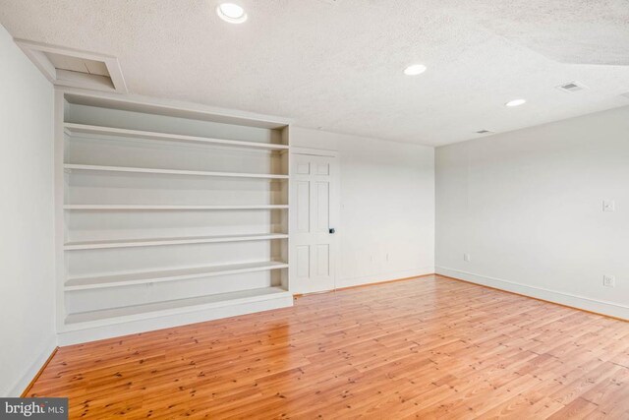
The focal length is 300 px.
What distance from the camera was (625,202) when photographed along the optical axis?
140 inches

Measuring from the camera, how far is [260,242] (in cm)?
418

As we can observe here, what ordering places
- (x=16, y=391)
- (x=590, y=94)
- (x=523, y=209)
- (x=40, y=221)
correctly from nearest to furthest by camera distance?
(x=16, y=391) < (x=40, y=221) < (x=590, y=94) < (x=523, y=209)

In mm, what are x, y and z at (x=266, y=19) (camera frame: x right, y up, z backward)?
(-292, 1169, -1860)

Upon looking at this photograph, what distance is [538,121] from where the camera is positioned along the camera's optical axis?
4.14 metres

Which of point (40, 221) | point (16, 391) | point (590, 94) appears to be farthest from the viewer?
point (590, 94)

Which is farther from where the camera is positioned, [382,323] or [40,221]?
[382,323]

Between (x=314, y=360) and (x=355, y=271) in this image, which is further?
(x=355, y=271)

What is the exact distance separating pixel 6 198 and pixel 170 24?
1532 millimetres

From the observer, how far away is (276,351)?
2781mm

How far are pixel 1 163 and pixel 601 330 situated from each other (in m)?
5.44

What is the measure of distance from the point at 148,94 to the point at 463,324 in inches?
166

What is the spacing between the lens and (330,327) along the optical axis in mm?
3350

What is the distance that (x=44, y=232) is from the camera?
2.59 m

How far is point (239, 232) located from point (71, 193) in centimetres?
182

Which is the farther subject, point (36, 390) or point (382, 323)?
point (382, 323)

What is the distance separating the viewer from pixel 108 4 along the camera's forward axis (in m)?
1.72

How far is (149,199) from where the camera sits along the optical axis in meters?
3.52

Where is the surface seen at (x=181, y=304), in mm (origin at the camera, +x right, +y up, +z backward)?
(-1526, -1081, -3477)

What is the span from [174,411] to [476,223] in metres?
4.99

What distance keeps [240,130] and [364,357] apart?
307cm

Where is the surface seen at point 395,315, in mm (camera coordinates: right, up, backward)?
(989, -1282, -3699)

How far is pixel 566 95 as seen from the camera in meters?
3.17
